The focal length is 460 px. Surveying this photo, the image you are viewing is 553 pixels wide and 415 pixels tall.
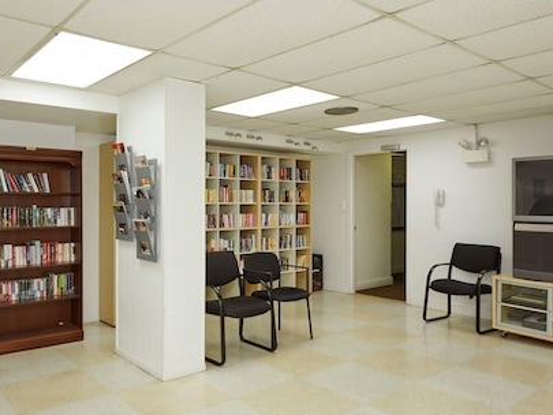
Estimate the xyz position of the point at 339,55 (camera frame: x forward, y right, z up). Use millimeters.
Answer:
(3195, 415, 1033)

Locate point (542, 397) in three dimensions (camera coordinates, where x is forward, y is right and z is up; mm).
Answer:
(3667, 1952, -1410)

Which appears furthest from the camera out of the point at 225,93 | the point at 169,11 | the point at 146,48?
the point at 225,93

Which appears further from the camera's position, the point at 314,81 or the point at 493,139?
the point at 493,139

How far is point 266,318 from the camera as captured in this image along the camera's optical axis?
5.84m

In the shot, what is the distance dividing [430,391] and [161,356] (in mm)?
2107

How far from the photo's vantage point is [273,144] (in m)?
6.62

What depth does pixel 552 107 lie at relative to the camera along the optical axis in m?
5.08

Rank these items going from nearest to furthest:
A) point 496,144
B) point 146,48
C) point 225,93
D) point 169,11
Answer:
point 169,11 < point 146,48 < point 225,93 < point 496,144

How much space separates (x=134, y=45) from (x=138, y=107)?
109 cm

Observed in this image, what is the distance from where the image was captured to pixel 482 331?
5.50 metres

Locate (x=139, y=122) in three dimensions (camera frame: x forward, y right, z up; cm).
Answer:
(393, -119, 74)

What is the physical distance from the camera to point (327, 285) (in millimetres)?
7860

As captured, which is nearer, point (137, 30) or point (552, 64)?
point (137, 30)

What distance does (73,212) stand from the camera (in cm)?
474

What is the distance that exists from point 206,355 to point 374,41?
10.1 ft

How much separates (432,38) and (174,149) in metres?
2.01

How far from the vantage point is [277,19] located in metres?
2.56

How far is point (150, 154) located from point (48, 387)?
2011 mm

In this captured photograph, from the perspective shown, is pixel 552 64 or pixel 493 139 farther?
pixel 493 139

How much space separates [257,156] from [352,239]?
6.89ft

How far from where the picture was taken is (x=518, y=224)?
524 cm

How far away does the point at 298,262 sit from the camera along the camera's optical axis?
7.46 metres
